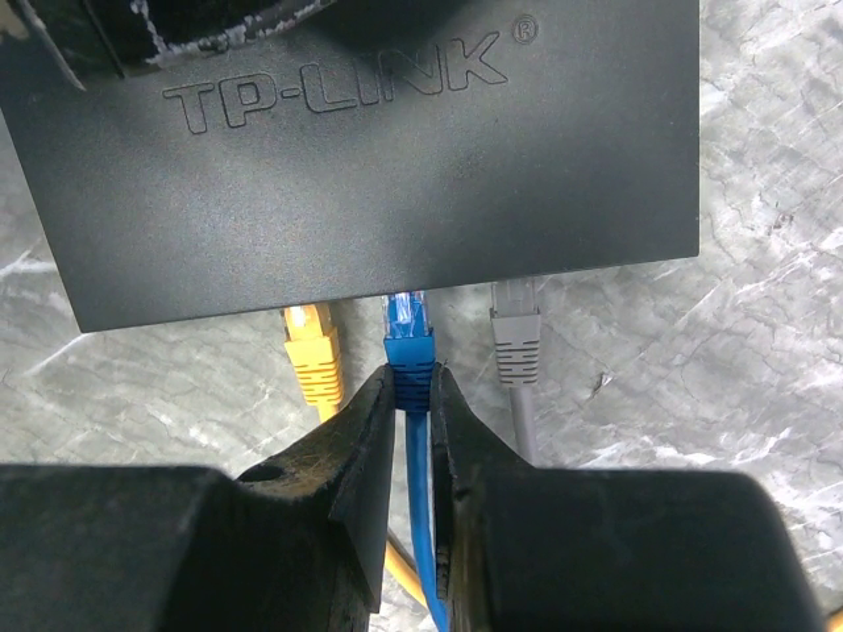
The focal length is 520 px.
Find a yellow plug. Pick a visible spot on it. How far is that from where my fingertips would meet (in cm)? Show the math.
Where the fingertips would meet: pixel (412, 377), depth: about 14.9 cm
Yellow plug: pixel (314, 353), depth: about 14.6 cm
Forward = object depth - fingertip depth = 14.6 - 14.9 = -0.3 cm
Right of the fingertips: about -2.8 cm
Down from the fingertips: about -0.7 cm
Total distance = sqrt(forward^2 + right^2 + down^2) = sqrt((-0.3)^2 + (-2.8)^2 + (-0.7)^2) = 2.9 cm
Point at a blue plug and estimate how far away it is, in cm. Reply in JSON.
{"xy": [410, 340], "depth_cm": 14.1}
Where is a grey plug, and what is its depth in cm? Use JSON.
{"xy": [516, 345], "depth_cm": 14.6}
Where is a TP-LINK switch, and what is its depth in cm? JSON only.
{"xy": [397, 173], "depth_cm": 11.9}
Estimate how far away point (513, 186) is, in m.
0.118
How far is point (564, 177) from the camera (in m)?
0.117
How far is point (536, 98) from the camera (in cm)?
11.2
